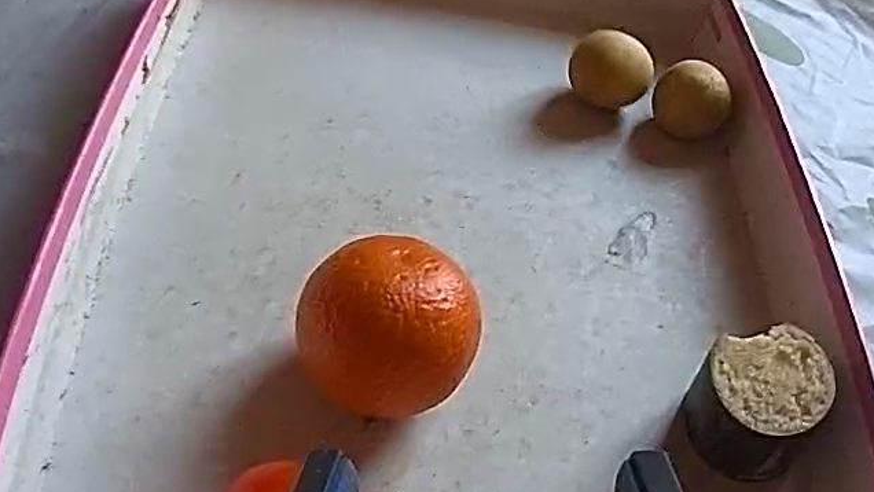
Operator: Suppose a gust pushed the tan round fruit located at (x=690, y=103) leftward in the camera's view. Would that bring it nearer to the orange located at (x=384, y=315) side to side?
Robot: yes
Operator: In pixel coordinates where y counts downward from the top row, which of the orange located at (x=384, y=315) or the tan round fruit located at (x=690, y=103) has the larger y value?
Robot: the orange
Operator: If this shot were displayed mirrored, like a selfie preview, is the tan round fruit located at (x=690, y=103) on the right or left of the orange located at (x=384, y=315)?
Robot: left
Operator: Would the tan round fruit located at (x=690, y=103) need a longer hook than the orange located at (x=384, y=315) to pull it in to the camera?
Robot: yes
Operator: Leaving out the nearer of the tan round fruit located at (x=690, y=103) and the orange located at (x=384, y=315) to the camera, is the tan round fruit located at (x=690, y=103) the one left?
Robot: yes
